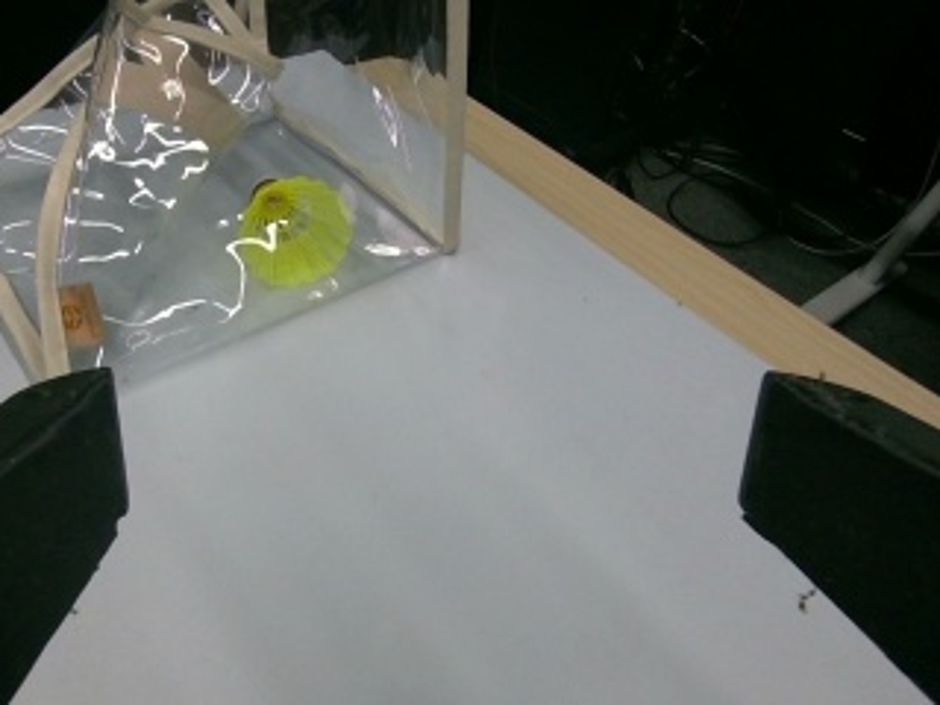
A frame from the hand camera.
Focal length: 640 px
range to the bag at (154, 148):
14 inches
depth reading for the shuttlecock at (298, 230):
15 inches
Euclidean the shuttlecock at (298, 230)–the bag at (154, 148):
4 inches
